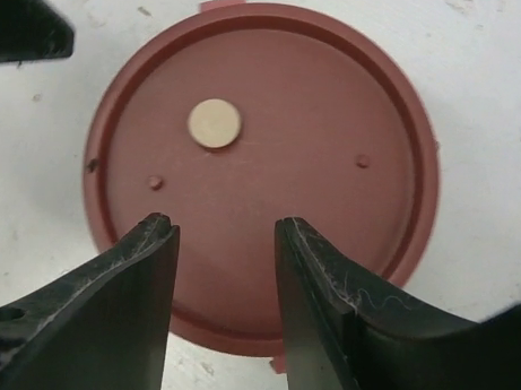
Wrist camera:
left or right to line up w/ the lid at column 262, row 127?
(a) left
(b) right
(b) right
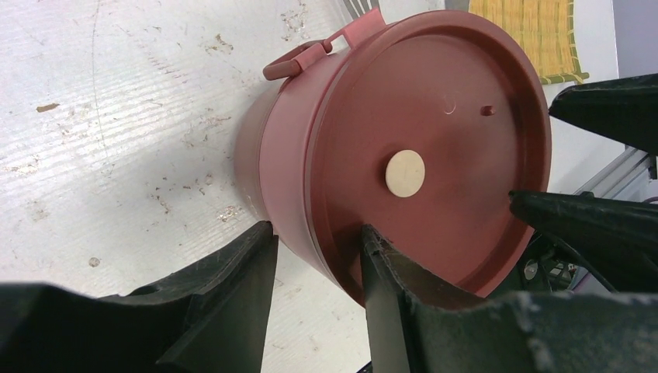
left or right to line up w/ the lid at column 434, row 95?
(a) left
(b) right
(b) right
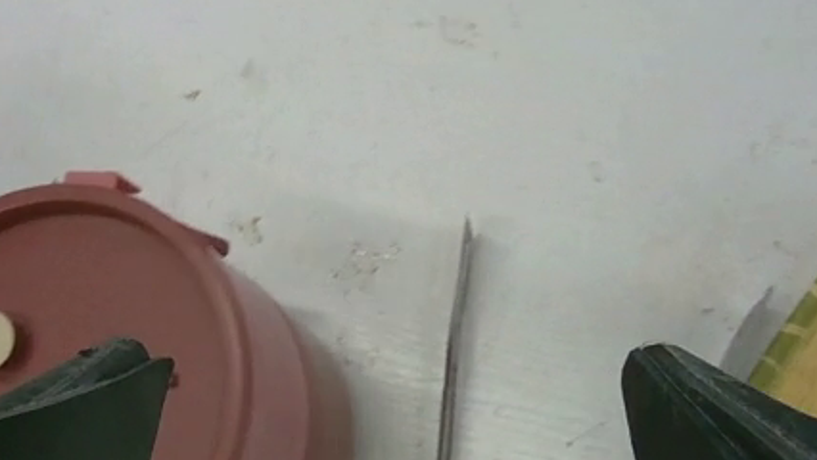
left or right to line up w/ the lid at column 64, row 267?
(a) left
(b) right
(a) left
